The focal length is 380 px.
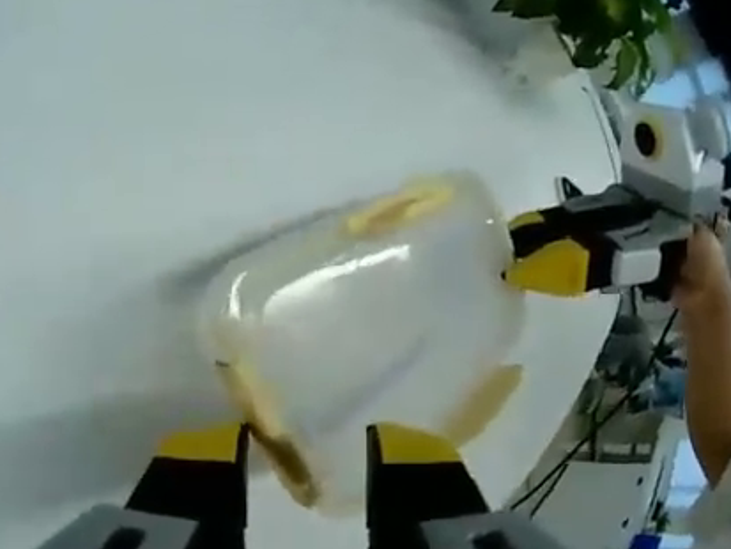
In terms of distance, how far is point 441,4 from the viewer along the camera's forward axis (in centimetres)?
40.7

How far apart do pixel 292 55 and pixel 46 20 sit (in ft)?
0.553

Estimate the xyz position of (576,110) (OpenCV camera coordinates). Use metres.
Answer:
(0.575, -0.412, 0.806)

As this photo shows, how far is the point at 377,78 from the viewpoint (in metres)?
0.277

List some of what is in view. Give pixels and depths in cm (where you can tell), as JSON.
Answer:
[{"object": "clear container", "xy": [369, 326]}, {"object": "yellow latch", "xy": [264, 424], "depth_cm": 11.3}]

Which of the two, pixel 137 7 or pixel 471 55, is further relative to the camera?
pixel 471 55

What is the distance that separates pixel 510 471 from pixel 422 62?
42.2 centimetres

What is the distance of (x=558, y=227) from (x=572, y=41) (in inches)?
14.84

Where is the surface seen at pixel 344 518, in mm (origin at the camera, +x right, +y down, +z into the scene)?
(-8, 152, 198)

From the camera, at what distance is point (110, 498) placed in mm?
119

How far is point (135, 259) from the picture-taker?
0.147 m

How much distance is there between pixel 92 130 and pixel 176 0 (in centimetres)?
11.2

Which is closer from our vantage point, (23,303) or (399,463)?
(399,463)

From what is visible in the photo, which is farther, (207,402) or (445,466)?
(207,402)

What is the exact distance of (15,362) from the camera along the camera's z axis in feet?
0.336

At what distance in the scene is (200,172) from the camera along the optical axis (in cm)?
17.3

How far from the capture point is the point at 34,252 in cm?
11.4

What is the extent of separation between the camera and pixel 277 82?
8.33 inches
